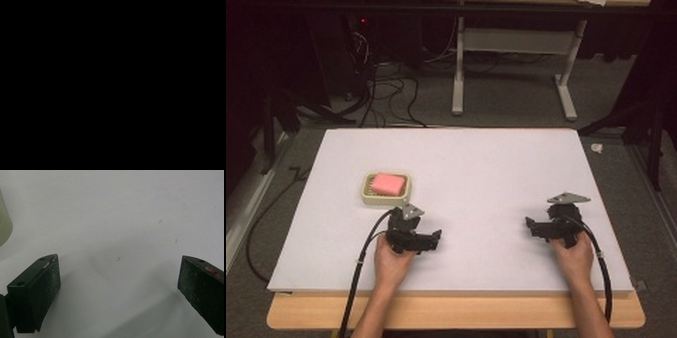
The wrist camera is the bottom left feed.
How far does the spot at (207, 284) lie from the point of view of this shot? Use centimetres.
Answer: 7.2
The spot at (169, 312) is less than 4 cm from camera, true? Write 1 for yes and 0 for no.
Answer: 0
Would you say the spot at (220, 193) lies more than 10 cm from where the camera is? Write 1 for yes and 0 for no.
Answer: 1
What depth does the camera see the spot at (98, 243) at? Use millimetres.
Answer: 118
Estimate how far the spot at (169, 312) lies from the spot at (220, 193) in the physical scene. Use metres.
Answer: 0.142
